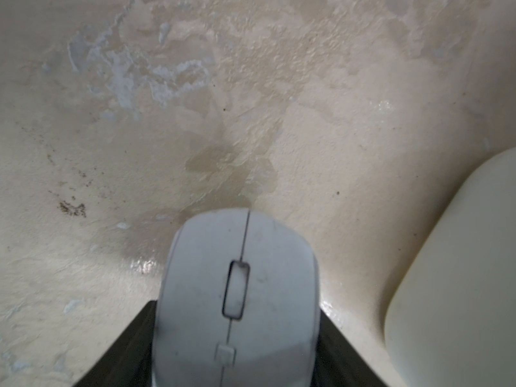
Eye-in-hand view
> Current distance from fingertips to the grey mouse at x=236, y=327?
2.9 centimetres
